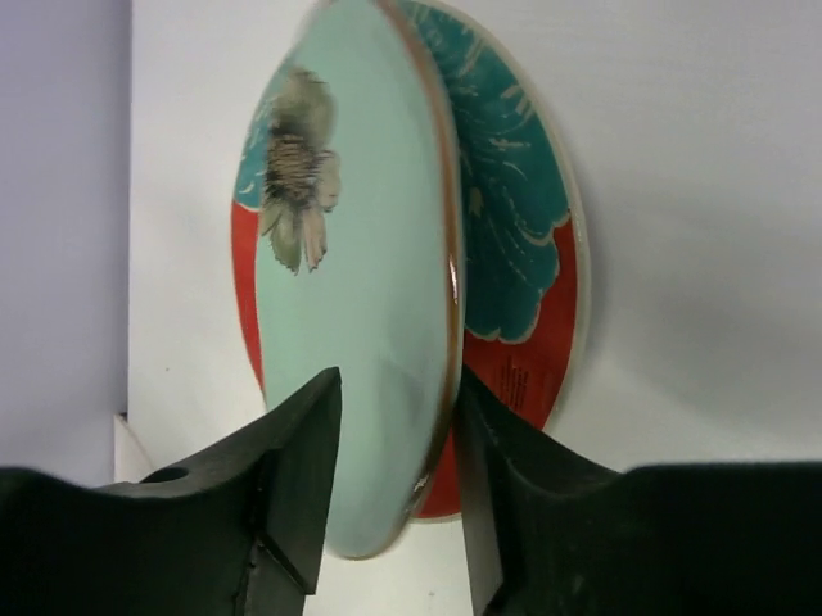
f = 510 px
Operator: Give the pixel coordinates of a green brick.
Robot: Not in frame
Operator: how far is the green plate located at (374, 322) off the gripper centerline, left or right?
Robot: Left: 0.008 m
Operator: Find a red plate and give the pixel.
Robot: (528, 359)
